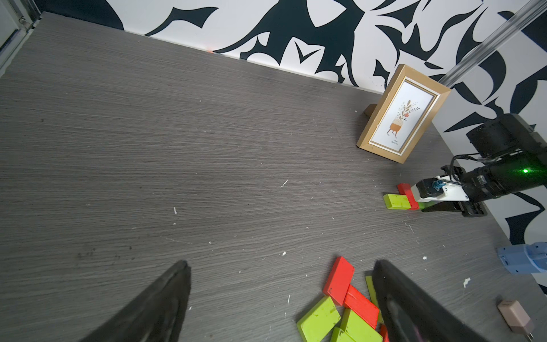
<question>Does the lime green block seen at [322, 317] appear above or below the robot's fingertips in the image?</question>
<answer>below</answer>
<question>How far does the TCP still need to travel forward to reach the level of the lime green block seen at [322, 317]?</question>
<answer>3.4 inches</answer>
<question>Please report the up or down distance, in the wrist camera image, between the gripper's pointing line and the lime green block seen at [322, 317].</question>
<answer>down by 8.4 inches</answer>
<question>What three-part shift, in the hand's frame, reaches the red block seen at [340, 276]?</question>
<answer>right by 3.9 inches / down by 7.8 inches / forward by 5.3 inches</answer>
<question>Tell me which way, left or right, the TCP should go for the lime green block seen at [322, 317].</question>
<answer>right</answer>
